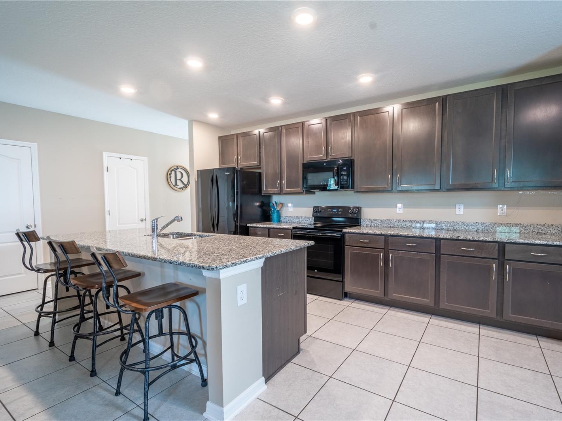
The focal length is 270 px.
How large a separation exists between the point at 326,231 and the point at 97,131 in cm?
414

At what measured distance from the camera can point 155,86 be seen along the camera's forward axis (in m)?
3.12

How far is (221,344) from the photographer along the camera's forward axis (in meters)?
1.53

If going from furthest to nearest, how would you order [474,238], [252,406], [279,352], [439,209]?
[439,209], [474,238], [279,352], [252,406]

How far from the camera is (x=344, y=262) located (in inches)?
132

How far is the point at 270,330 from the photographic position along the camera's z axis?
75.3 inches

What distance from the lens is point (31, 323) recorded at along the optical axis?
115 inches

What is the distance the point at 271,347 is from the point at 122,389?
3.33 feet

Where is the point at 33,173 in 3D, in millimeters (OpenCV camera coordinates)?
(-3482, -516, 3951)

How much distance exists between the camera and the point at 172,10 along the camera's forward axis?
1864 mm

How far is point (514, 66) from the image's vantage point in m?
2.62

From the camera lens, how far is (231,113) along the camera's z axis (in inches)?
162

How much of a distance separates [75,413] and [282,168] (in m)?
3.35

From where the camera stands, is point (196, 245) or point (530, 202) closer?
point (196, 245)

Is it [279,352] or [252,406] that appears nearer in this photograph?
[252,406]

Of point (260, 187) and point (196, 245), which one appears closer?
point (196, 245)

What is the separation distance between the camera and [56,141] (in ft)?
13.7

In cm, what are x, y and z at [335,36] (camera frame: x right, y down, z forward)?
(43, -137, 214)

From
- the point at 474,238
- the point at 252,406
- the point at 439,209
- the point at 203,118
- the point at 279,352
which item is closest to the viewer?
the point at 252,406

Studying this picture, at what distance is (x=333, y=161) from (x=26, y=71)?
3470mm

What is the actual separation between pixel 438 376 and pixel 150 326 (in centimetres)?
227

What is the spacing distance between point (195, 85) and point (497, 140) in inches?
126

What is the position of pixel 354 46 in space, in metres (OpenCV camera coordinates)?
(0.62, -1.37, 2.28)
